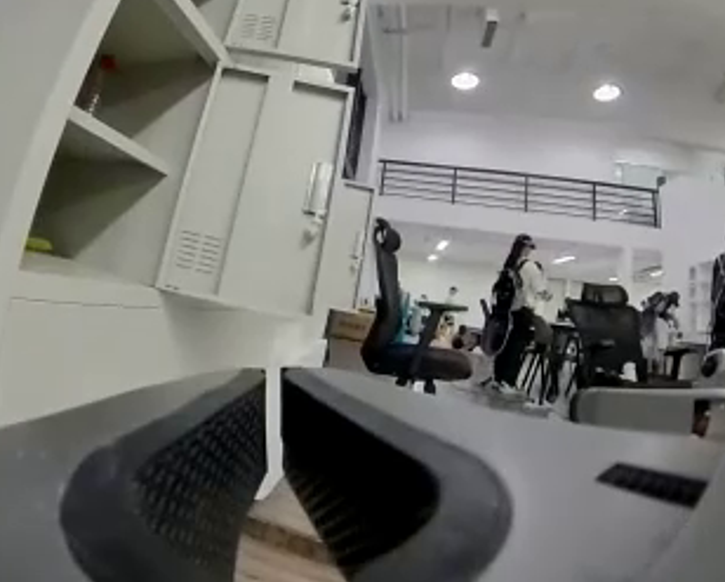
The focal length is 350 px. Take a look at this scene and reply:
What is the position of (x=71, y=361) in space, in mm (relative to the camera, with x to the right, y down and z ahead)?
(-349, 111, 364)

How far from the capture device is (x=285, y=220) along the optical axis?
570mm

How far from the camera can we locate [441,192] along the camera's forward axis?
712.9 centimetres

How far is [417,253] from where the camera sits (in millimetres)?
7328

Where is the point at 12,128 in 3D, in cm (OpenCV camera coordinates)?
(-37.2, -15.4, 23.8)

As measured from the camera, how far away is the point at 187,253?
53.2 cm

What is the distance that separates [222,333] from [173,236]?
311mm

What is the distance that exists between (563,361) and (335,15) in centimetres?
398.2

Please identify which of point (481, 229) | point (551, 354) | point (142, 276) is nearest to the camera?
point (142, 276)

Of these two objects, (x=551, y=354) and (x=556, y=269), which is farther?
(x=556, y=269)

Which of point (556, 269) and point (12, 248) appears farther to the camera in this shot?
point (556, 269)

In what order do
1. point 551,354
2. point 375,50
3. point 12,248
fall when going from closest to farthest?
point 12,248
point 551,354
point 375,50

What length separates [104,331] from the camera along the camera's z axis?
412 mm

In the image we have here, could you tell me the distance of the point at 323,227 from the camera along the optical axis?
583 millimetres

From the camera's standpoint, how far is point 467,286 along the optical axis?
7.375 m

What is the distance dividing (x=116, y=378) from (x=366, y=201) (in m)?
0.924

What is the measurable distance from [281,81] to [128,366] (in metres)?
0.549

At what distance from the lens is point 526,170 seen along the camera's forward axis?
7001 mm

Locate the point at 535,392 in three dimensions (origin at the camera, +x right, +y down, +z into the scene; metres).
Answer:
(1.848, 1.124, 3.921)

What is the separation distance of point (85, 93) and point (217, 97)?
33.0cm

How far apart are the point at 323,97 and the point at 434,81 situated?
652.0 centimetres

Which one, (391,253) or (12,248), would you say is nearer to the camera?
(12,248)

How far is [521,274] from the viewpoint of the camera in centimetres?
358.1
